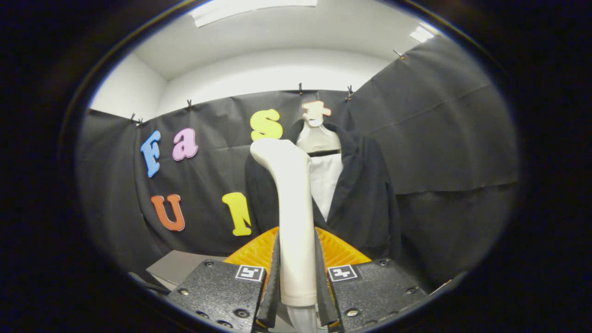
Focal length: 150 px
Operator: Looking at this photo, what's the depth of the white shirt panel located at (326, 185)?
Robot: roughly 37.0 cm
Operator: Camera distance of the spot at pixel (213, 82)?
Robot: roughly 79.4 cm
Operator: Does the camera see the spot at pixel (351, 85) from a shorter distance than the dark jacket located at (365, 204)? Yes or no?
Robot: no
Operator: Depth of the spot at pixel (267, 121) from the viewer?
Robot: roughly 84.6 cm
